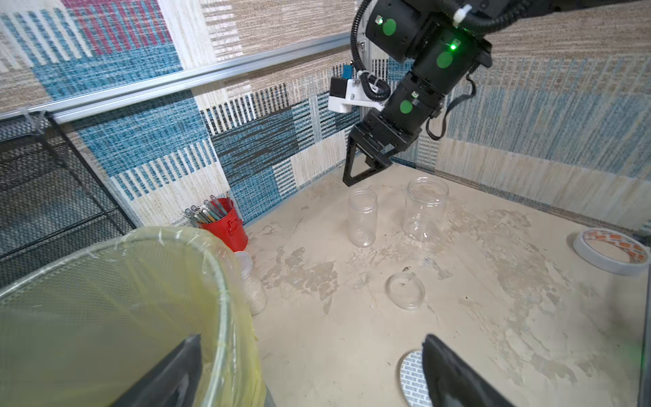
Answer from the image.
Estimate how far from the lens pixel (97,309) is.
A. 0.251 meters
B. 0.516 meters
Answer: A. 0.251 meters
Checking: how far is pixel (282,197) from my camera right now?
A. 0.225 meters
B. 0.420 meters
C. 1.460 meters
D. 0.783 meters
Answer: D. 0.783 meters
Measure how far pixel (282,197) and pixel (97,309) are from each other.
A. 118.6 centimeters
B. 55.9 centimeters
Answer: B. 55.9 centimeters
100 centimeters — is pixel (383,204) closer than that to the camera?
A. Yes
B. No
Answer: A. Yes
